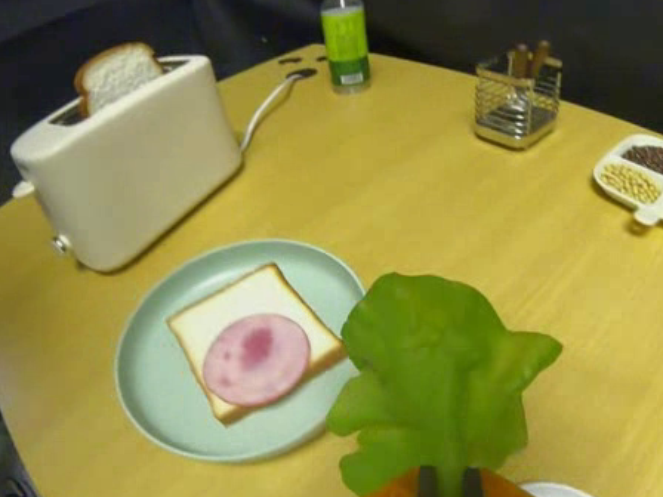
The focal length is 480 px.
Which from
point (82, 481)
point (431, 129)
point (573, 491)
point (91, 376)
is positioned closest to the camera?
point (573, 491)

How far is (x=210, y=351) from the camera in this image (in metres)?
0.330

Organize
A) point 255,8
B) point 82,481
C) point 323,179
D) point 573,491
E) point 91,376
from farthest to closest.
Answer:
point 255,8 → point 323,179 → point 91,376 → point 82,481 → point 573,491

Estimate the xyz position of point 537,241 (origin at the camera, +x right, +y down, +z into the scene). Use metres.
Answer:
(0.179, -0.009, 0.397)

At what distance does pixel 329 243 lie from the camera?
0.449m

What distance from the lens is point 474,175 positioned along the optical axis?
0.492 metres

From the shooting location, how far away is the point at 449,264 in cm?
39.9

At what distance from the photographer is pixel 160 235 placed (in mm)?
487

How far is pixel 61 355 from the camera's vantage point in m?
0.398

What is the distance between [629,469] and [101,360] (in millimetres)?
418

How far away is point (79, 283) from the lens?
1.550 ft

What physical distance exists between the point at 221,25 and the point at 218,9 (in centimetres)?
5.2

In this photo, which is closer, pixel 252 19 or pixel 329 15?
pixel 329 15

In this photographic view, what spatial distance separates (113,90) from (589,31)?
1.892 ft

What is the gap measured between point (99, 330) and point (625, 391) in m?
0.439

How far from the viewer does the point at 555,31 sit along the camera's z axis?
56.6cm

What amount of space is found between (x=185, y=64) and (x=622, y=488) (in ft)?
1.755

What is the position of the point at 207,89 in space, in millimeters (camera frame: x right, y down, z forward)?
(-132, -181, 457)

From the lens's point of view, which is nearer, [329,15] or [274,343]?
[274,343]

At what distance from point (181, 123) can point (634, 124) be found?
0.537 meters

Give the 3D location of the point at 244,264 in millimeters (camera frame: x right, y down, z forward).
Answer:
(-75, 14, 410)

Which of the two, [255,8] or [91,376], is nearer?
[91,376]

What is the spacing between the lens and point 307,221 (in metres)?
0.481
